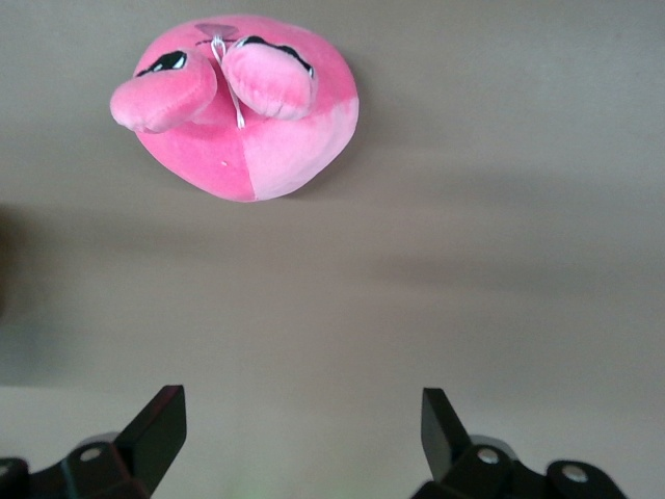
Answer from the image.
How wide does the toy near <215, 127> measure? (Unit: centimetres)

15.1 cm

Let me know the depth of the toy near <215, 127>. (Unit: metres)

0.260 m

